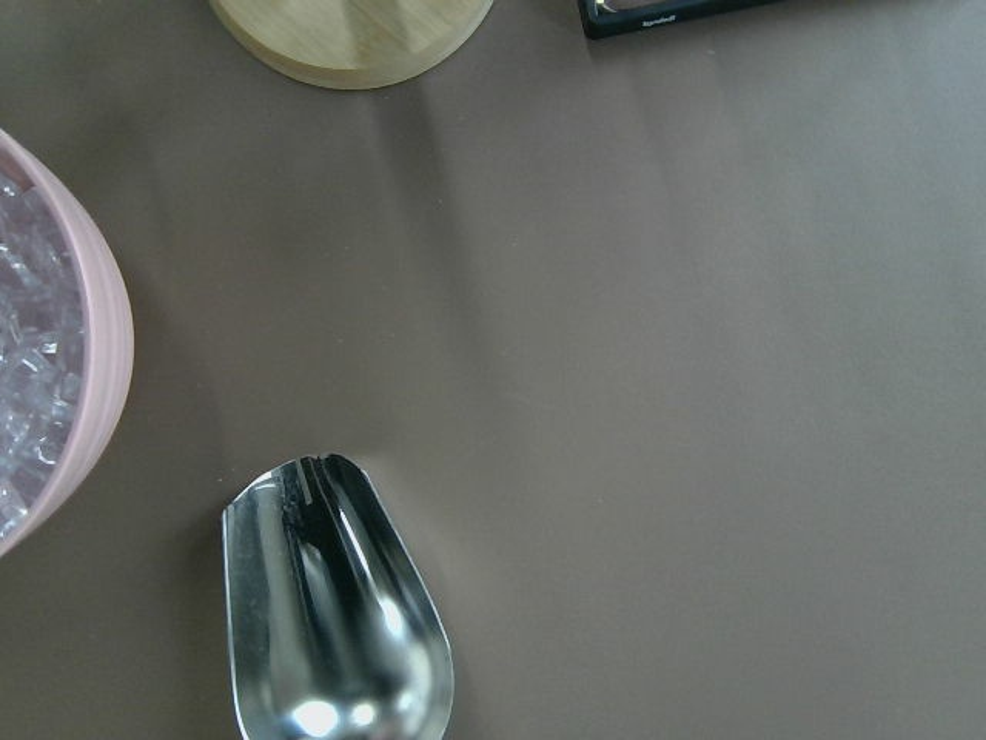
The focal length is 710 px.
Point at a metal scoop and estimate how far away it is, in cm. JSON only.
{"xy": [332, 618], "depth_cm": 32.7}
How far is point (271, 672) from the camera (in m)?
0.32
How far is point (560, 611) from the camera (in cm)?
35.0
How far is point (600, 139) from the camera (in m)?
0.35
